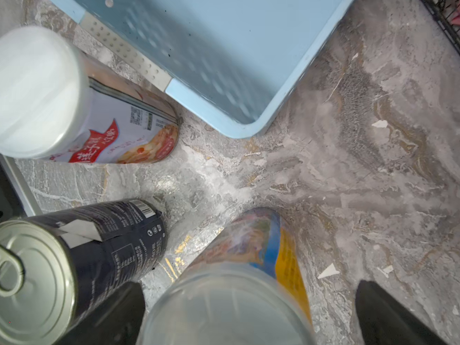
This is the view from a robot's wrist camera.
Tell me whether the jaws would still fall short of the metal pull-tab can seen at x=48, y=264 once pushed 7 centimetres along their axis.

no

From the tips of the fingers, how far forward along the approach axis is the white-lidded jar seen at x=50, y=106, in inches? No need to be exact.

2 inches

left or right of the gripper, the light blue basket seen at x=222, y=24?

left

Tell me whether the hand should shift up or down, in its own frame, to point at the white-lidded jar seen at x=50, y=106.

up

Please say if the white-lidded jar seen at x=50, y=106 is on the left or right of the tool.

left

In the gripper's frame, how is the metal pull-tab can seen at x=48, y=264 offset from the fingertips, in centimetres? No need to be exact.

left 12 centimetres, down 2 centimetres, forward 3 centimetres

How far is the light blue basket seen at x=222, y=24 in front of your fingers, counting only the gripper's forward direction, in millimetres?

203 millimetres

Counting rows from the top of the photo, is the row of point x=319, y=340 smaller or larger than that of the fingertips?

larger

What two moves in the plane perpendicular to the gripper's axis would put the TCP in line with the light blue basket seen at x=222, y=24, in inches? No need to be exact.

left 1 inch, up 4 inches

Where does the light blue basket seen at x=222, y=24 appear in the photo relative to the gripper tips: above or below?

above

